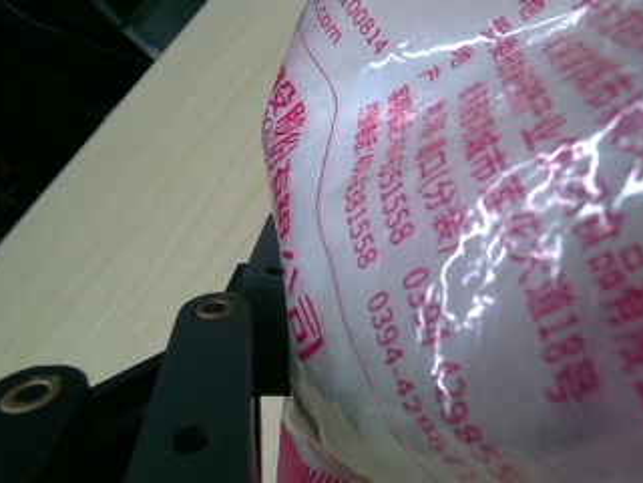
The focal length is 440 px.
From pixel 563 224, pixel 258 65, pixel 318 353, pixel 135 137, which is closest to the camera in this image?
pixel 563 224

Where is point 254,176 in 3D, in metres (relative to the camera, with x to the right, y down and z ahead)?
(-0.040, -0.039, 0.266)

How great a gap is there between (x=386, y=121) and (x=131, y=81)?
199.6 centimetres

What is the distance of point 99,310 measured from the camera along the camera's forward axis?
0.971 feet

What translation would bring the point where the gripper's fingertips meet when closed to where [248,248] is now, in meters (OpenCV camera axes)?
(-0.056, 0.002, 0.129)

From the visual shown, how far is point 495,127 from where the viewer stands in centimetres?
5.2

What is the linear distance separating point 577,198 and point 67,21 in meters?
1.875

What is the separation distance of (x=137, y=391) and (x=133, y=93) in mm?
444

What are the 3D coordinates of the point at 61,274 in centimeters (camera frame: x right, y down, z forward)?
(-20.1, 2.6, 35.0)

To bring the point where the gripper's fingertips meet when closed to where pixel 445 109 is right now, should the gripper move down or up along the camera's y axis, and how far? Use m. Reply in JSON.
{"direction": "up", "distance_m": 0.020}

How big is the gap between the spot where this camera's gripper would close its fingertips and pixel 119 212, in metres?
0.290

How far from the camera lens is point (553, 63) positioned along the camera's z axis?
0.164 ft

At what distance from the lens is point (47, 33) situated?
154.5cm

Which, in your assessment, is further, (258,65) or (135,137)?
(135,137)

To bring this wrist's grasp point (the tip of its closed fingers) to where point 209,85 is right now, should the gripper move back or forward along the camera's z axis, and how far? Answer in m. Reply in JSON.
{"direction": "forward", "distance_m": 0.244}

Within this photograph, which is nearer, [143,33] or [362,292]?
[362,292]

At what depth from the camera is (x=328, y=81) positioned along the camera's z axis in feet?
0.231

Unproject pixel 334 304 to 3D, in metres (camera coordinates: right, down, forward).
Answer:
(0.002, 0.009, 0.060)

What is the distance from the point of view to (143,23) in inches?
56.98

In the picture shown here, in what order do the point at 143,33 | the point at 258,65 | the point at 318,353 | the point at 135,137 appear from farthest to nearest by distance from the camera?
1. the point at 143,33
2. the point at 135,137
3. the point at 258,65
4. the point at 318,353

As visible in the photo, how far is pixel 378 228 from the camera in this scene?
0.057 meters

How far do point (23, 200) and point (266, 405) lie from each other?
1.823 meters

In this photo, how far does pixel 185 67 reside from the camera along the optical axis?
398 mm

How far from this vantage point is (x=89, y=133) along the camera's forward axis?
1501 millimetres

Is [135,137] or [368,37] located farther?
[135,137]

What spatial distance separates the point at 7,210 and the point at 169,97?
1359mm

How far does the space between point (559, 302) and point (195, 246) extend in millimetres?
246
